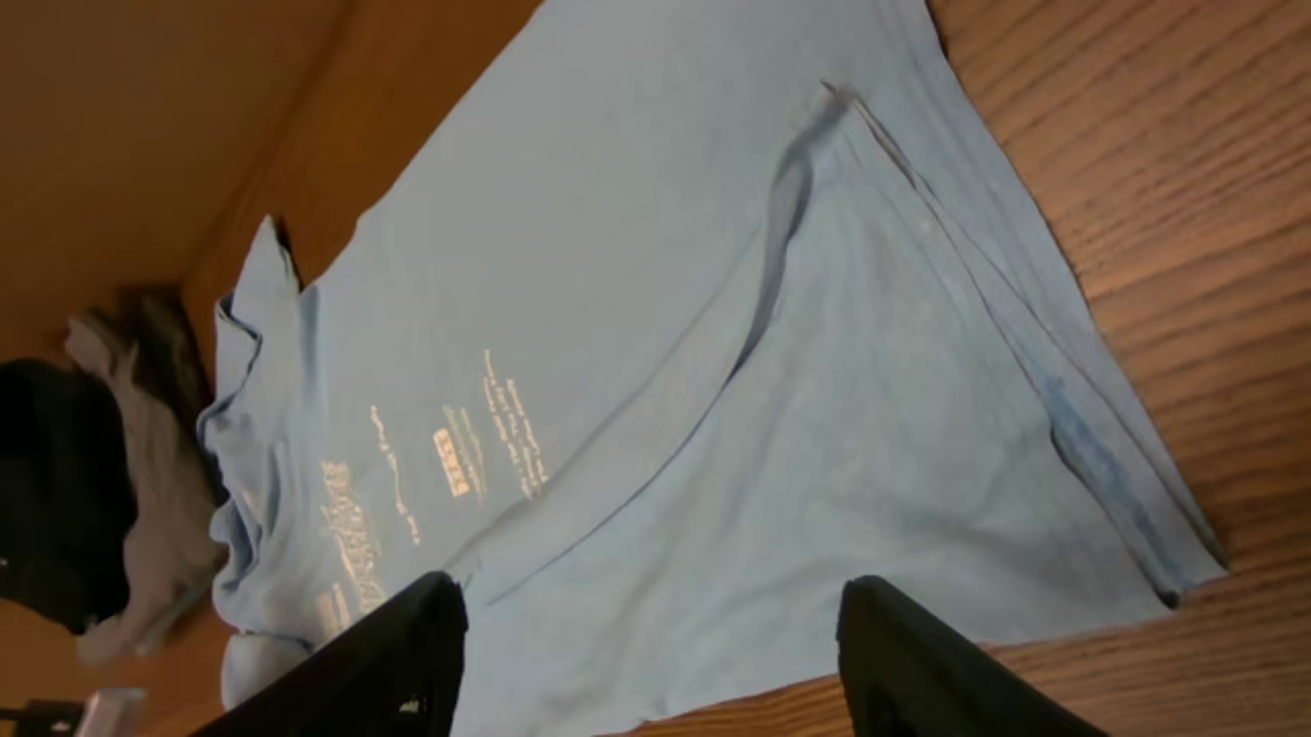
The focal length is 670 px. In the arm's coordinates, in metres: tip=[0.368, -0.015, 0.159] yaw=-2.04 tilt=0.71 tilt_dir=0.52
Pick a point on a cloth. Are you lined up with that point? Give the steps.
Cloth: pixel (781, 349)
Spot straight below the gripper: (933, 444)
Error right in the image: about -0.059 m
Error up in the image: about 0.032 m
Image right, in the arm's axes = (cos(yaw), sin(yaw)) = (cos(-2.04), sin(-2.04)) = (-0.452, -0.892)
Image up, in the arm's axes = (-sin(yaw), cos(yaw)) = (0.892, -0.452)
Move = error right * image right + error up * image up = -0.059 * (-0.452, -0.892) + 0.032 * (0.892, -0.452) = (0.055, 0.038) m
New position = tip + move = (0.368, -0.015) + (0.055, 0.038) = (0.423, 0.023) m
Length of the move = sqrt(0.055^2 + 0.038^2) = 0.067 m
Lined up (within 0.02 m)? 0.067 >= 0.02, so no
